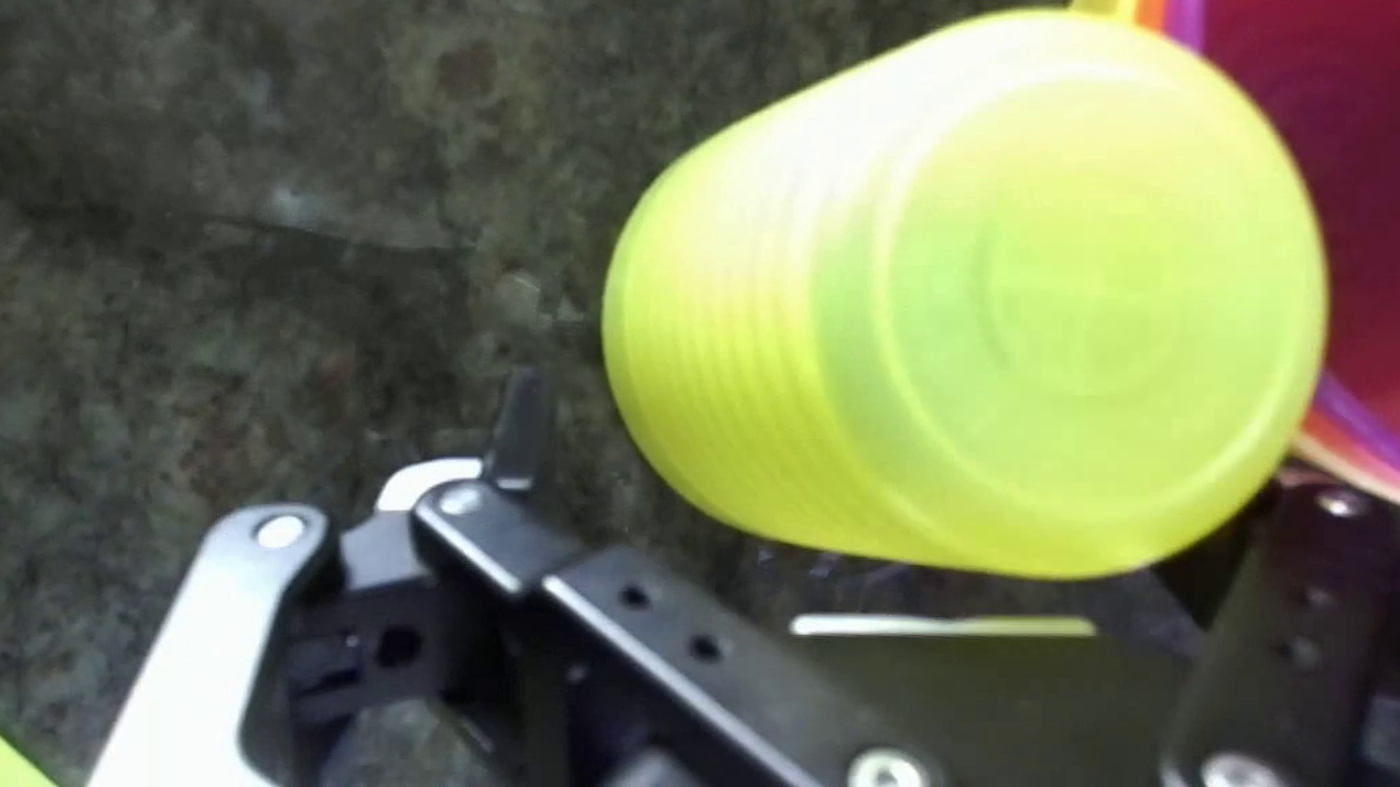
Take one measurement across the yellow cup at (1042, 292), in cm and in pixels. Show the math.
True size: about 9.6 cm
Edge pixels: (619, 243), (1322, 326)
Size in the image = sqrt((1322 - 619)^2 + (326 - 243)^2) = 708 px
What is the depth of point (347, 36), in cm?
16.9
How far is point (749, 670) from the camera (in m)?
0.08
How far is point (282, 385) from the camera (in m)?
0.16
